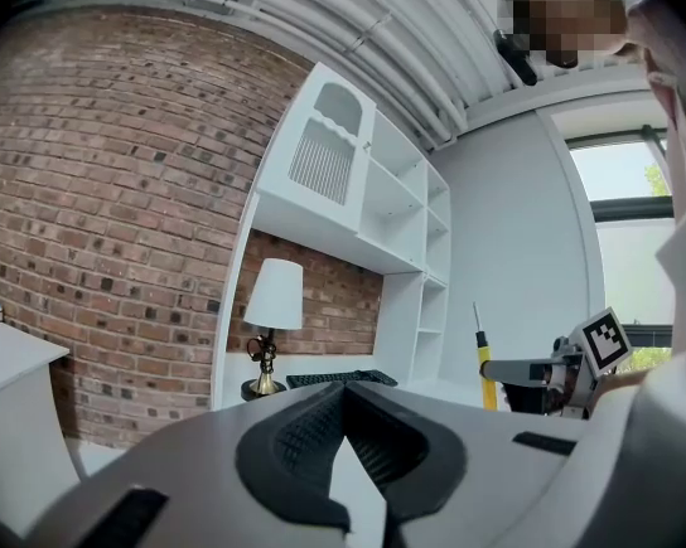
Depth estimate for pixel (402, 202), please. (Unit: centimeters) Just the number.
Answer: 86.2
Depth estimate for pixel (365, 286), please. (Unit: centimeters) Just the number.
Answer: 100.3
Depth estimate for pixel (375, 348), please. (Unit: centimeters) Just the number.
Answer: 89.2
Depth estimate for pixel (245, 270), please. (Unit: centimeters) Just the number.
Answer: 65.9
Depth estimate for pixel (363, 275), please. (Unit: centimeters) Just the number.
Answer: 100.1
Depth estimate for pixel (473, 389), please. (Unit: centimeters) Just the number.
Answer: 73.6
